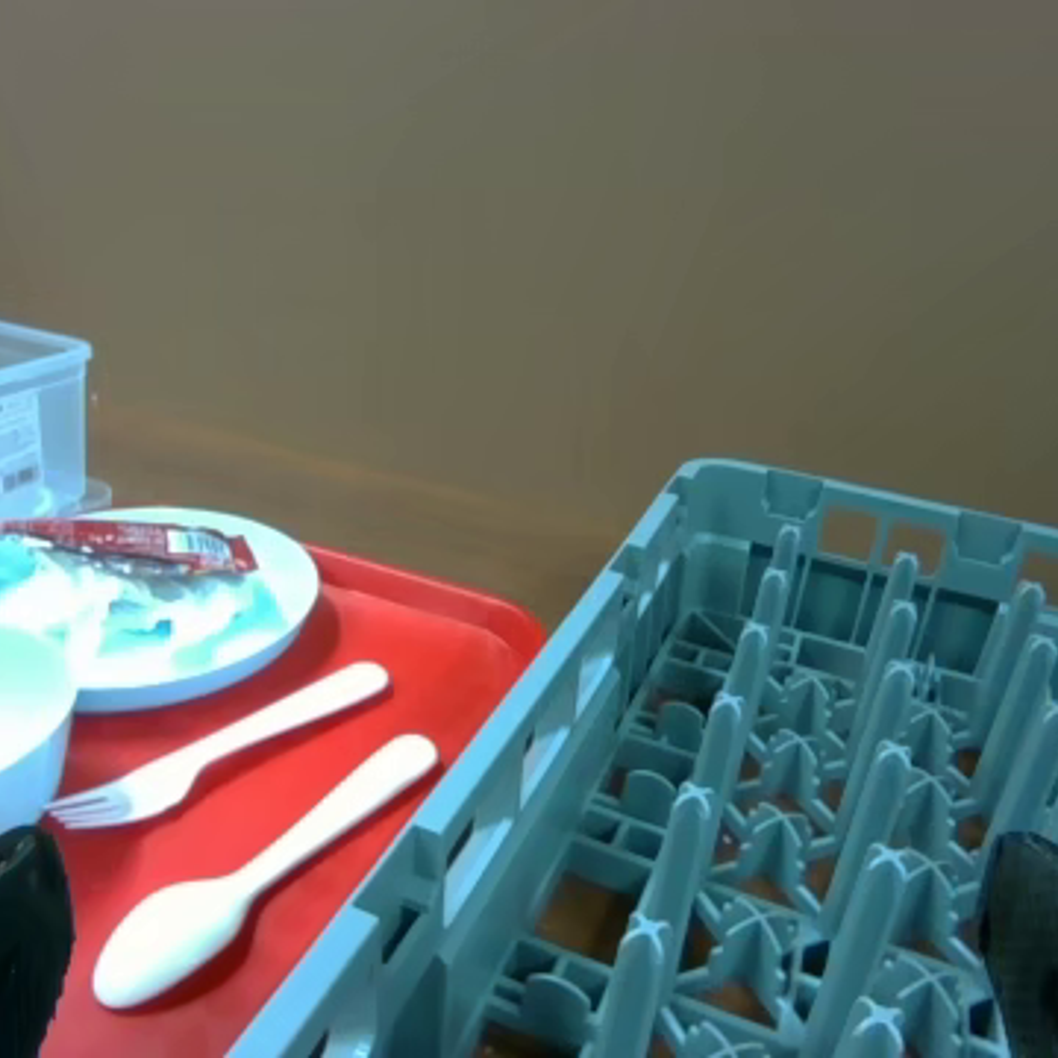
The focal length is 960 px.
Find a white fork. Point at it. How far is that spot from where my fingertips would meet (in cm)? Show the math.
Where the fingertips would meet: at (523, 877), depth: about 9.5 cm
White fork: at (139, 794), depth: about 36.0 cm
Forward = object depth - fingertip depth = 36.0 - 9.5 = 26.5 cm
Right of the fingertips: about -14.6 cm
Down from the fingertips: about 6.7 cm
Distance = sqrt(forward^2 + right^2 + down^2) = sqrt(26.5^2 + (-14.6)^2 + 6.7^2) = 31.0 cm
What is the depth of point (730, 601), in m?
0.519
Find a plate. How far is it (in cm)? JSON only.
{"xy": [145, 674], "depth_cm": 42.2}
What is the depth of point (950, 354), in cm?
54.2
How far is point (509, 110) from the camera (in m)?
0.587
